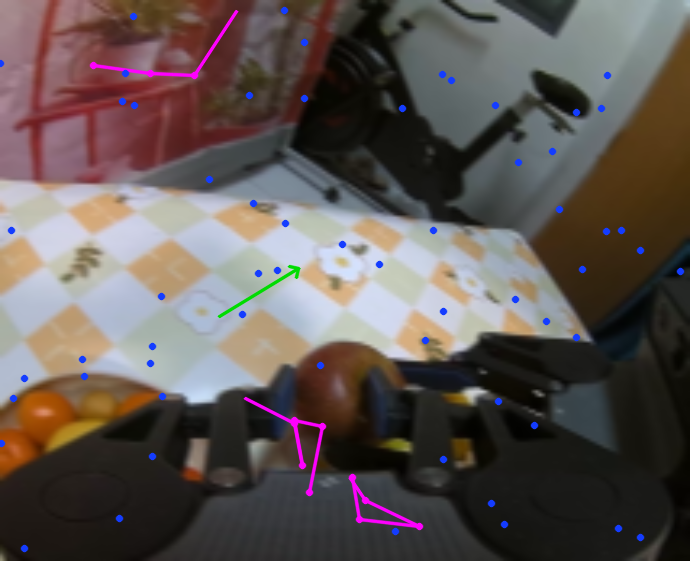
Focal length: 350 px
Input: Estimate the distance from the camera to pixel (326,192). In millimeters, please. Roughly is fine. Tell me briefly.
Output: Pixel (326,192) has a depth from the camera of 1194 millimeters.
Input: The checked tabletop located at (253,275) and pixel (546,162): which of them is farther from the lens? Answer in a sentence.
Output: Between pixel (546,162) and the checked tabletop located at (253,275), the one that lies farther from the camera is pixel (546,162).
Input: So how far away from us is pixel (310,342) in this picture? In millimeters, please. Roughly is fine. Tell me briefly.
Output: In camera coordinates, pixel (310,342) has a depth of 261 millimeters.
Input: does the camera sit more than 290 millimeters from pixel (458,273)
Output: Yes.
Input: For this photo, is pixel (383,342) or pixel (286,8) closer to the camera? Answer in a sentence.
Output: Between pixel (383,342) and pixel (286,8), the one more in the foreground is pixel (383,342).
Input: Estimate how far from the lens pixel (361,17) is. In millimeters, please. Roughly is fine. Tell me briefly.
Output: Looking through the camera, pixel (361,17) is about 925 millimeters away.
